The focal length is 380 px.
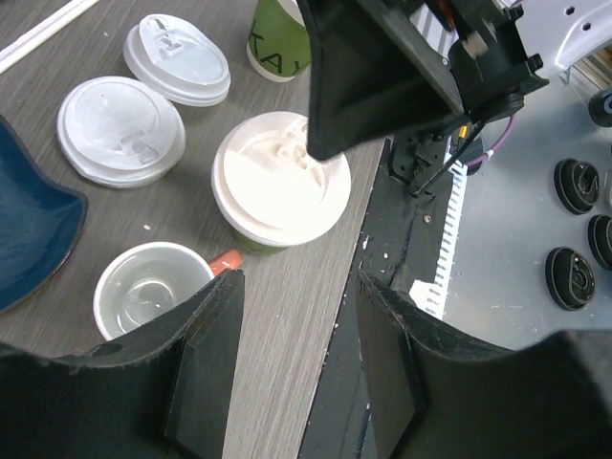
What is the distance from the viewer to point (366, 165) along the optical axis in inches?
16.42

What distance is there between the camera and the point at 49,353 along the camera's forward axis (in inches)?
10.30

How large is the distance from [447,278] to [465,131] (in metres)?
0.208

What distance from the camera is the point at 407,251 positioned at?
0.416 meters

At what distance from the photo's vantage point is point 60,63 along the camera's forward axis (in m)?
0.301

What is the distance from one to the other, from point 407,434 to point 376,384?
1.25 inches

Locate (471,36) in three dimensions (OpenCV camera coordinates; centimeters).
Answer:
(6.3, -7.4, 14.2)

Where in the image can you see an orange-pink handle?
(226, 261)

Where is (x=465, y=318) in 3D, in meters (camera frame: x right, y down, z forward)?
(0.184, 0.101, 0.433)

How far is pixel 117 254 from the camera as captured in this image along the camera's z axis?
0.292 metres

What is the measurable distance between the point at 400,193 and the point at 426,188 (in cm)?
3.6

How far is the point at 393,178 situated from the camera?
1.411ft

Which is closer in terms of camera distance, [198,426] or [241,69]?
[198,426]

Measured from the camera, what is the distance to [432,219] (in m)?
0.442

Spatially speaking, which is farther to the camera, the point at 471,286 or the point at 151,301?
the point at 471,286

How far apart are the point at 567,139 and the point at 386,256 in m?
0.436

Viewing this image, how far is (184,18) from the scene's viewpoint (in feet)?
1.168

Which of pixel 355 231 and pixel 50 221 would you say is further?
pixel 355 231
